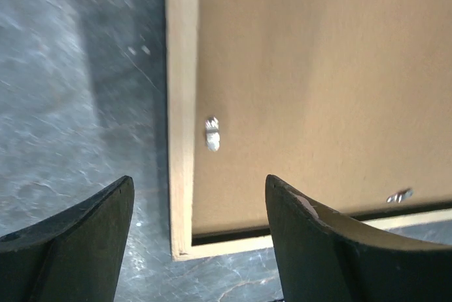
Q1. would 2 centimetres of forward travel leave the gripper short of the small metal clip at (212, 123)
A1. Yes

